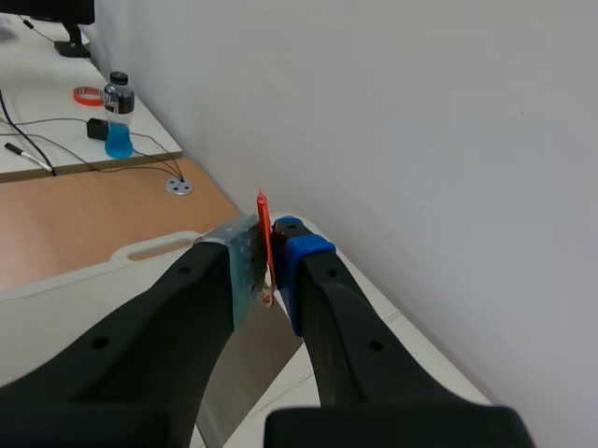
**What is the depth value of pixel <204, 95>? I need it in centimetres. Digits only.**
97.5

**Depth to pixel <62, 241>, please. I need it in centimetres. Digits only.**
75.4

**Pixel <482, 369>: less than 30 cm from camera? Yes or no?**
No

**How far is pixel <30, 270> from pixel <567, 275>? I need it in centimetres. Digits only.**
89.3

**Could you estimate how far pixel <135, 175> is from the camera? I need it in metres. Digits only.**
0.974

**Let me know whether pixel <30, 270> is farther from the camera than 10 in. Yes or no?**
Yes

